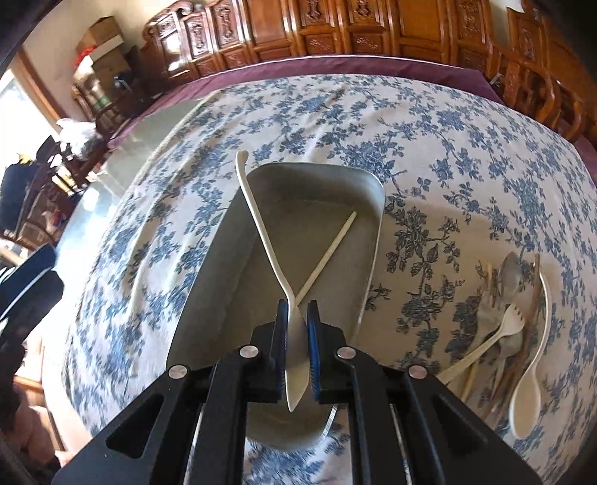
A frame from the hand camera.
I'd like to know which is nearer the camera: the tablecloth @ 428,123 or point 355,107. Answer in JSON.

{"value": "tablecloth @ 428,123"}

How far is point 187,433 from me, looking through this camera? Report lengths in centimetres. Answer in JSON.

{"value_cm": 4.7}

From where this photo was taken, how far away is point 215,280? Report lengths in centimetres. Answer in JSON.

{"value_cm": 18.1}

Compare the depth of point 366,88 and point 127,179. Which is farther? Answer in JSON.

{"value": "point 127,179"}

nearer the camera? point 450,294 or point 130,207
Answer in JSON.

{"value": "point 450,294"}

